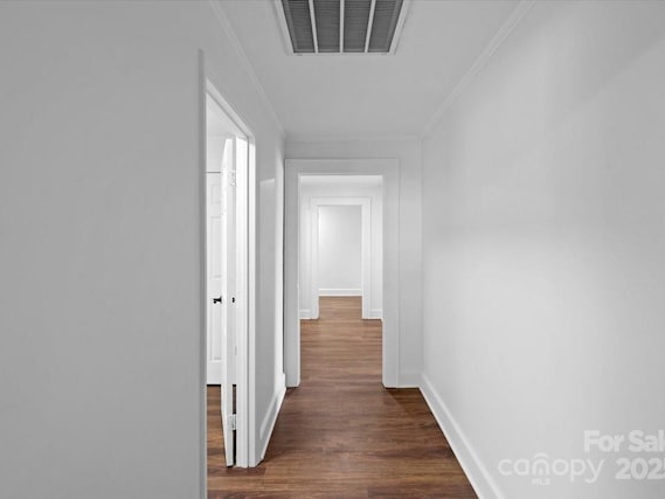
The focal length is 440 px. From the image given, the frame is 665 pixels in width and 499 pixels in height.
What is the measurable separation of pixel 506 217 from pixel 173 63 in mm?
1622

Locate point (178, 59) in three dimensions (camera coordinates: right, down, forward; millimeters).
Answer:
(-502, -620, 1436)

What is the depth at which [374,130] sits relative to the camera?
4134 millimetres

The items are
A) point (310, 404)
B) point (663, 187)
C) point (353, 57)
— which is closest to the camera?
point (663, 187)

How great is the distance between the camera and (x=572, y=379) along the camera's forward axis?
5.14 ft

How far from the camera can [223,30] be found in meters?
2.01

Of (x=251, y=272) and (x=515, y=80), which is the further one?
(x=251, y=272)

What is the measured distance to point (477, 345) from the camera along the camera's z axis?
8.59 ft

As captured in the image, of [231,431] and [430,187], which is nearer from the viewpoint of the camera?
[231,431]

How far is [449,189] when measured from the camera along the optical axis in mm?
3277

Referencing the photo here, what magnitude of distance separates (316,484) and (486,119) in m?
2.34

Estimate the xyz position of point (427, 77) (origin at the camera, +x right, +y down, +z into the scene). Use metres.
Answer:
(0.60, -1.09, 2.81)

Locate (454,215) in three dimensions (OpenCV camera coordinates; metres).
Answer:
(0.87, -0.24, 3.15)

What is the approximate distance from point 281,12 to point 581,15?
3.81 ft

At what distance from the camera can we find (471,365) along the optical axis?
2.74 metres

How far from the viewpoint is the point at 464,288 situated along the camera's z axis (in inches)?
115

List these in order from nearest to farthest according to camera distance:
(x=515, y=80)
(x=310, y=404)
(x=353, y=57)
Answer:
(x=515, y=80) < (x=353, y=57) < (x=310, y=404)

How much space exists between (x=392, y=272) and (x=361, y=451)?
1.83 meters

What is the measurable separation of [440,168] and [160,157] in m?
2.69

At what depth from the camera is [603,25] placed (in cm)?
137

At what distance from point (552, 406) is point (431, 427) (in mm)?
1909

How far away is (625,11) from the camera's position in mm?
1264

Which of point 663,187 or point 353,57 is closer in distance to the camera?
point 663,187
